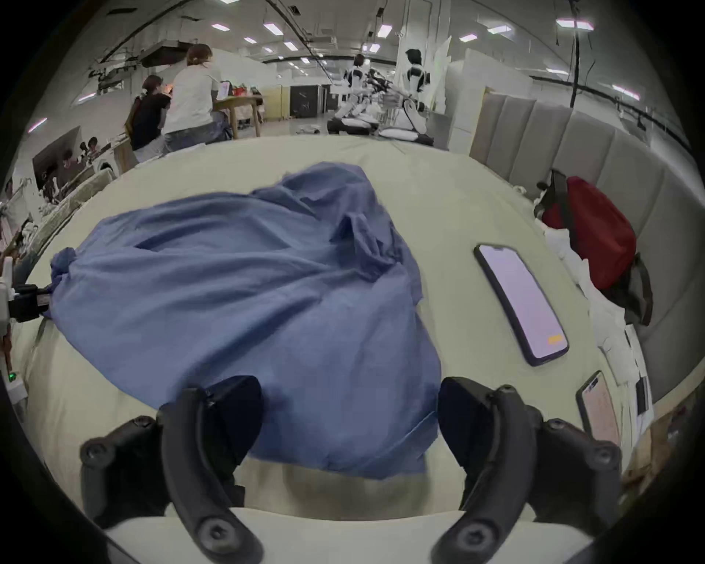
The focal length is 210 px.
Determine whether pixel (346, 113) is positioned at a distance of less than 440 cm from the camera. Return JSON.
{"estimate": true}
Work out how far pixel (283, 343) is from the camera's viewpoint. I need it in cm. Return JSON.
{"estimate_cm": 12.9}
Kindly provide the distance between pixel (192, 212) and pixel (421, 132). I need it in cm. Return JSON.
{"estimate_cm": 285.5}
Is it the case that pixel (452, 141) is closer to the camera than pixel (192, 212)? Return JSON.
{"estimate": false}
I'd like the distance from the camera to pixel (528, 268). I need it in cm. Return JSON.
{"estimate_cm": 20.7}
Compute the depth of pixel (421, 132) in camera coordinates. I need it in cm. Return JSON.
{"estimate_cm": 213.2}
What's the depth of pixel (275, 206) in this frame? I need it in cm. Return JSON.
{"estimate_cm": 22.0}
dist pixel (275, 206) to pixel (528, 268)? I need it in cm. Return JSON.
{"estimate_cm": 32.4}
